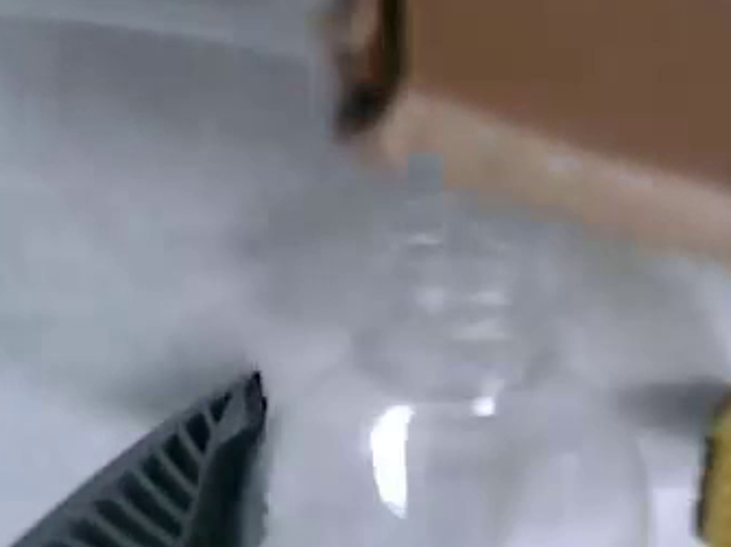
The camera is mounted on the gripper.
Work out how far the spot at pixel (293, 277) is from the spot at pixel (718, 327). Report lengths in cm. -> 5 centimeters
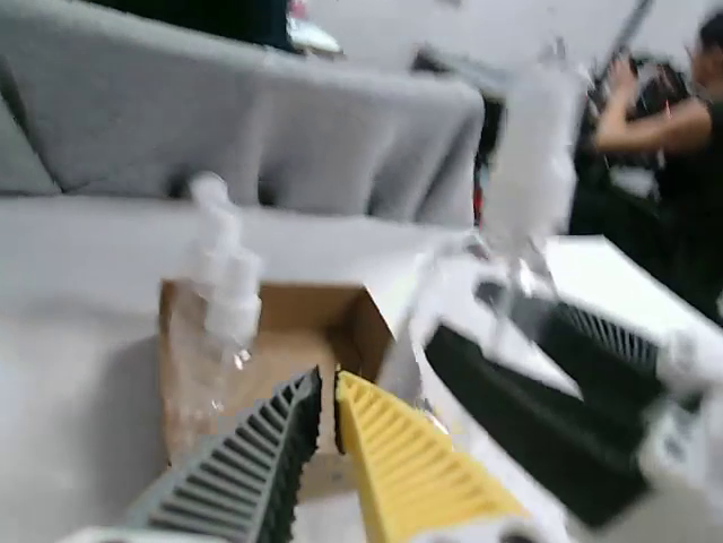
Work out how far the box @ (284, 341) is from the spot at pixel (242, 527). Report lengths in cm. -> 32 centimeters
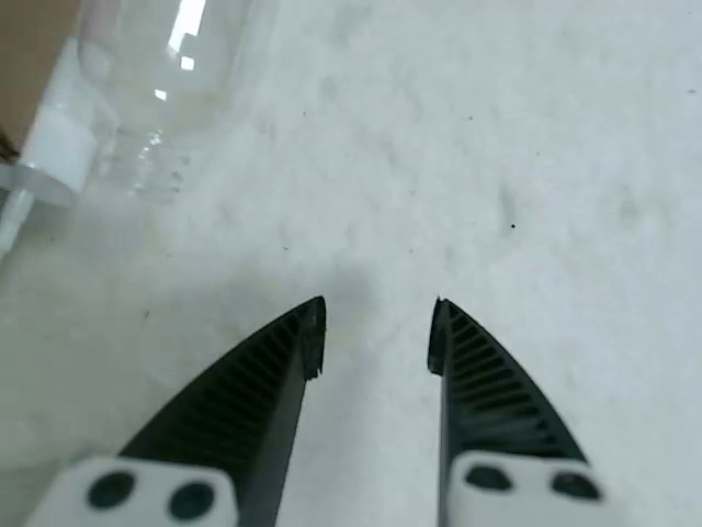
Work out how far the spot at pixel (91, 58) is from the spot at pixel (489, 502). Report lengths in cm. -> 15 centimeters
